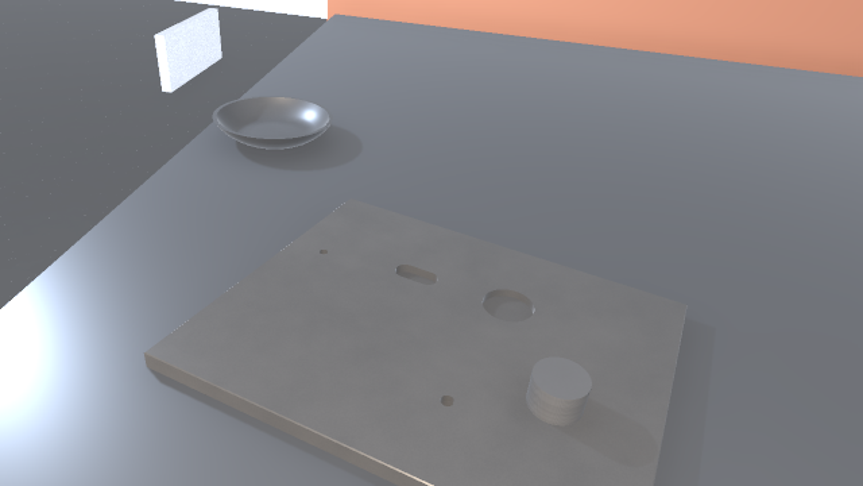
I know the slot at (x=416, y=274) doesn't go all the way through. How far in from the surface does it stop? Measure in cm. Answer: around 0.5 cm
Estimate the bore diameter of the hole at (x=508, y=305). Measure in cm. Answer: around 2.7 cm
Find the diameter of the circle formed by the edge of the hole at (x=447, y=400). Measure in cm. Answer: around 0.6 cm
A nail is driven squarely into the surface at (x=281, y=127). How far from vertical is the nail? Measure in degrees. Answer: around 1 degree
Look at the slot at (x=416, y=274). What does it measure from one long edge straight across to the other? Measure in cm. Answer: around 1.2 cm
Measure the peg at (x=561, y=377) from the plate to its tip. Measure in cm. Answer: around 1.5 cm
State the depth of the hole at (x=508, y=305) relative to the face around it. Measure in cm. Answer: around 0.5 cm
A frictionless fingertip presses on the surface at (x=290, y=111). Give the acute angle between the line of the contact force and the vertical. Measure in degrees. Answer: around 42 degrees
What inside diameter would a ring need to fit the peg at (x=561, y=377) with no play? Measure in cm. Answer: around 2.5 cm
